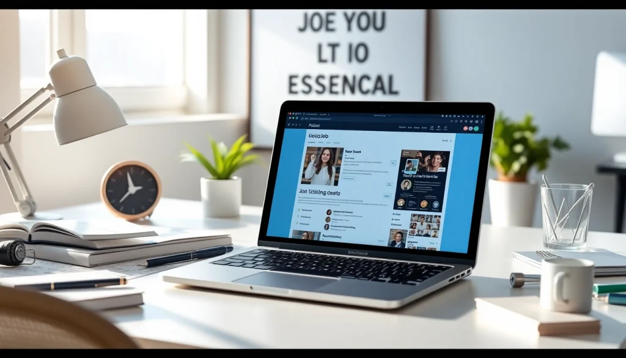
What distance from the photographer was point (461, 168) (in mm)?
1202

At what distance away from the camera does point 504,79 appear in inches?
140

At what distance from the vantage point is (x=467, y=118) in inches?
48.3

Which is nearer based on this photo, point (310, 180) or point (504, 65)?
point (310, 180)

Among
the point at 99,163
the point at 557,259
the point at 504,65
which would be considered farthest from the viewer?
the point at 504,65

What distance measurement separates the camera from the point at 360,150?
4.23 feet

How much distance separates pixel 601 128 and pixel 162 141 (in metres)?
1.88

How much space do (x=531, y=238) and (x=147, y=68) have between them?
7.42 feet

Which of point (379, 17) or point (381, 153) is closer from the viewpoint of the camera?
point (381, 153)

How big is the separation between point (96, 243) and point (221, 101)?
8.39 ft

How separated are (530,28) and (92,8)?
201 centimetres

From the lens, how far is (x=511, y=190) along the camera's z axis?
324cm

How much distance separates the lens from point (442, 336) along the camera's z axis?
0.87m

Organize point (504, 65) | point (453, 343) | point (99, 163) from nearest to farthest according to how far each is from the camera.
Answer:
point (453, 343)
point (99, 163)
point (504, 65)

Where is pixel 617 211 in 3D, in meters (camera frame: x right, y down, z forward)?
(1.33, 0.14, 3.16)

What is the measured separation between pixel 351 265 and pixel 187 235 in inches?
15.1

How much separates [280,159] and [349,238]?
212 mm

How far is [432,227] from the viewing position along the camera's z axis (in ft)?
3.91

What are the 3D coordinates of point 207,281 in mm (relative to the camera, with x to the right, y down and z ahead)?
(-157, 152, 1080)

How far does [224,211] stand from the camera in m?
1.84

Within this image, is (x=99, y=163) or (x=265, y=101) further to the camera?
(x=265, y=101)

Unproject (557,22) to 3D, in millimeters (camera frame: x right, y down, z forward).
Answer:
(1158, -738, 3439)

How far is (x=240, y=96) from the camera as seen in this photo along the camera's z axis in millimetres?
3748
